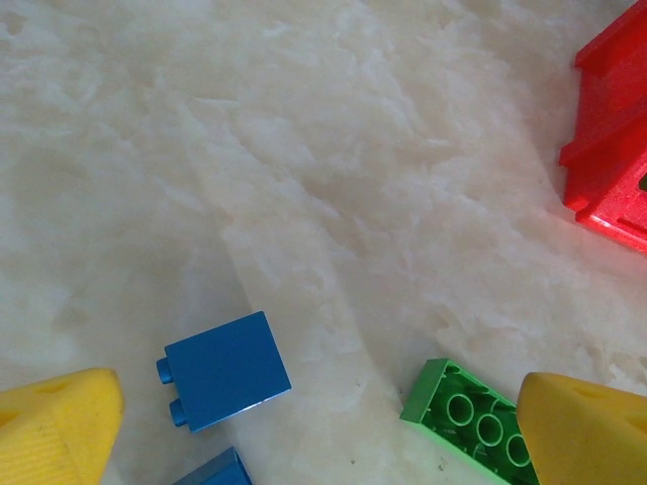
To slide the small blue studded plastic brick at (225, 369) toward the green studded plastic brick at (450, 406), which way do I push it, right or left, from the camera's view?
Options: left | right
right
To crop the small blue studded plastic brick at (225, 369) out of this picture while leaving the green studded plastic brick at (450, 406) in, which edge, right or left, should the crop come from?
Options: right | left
left
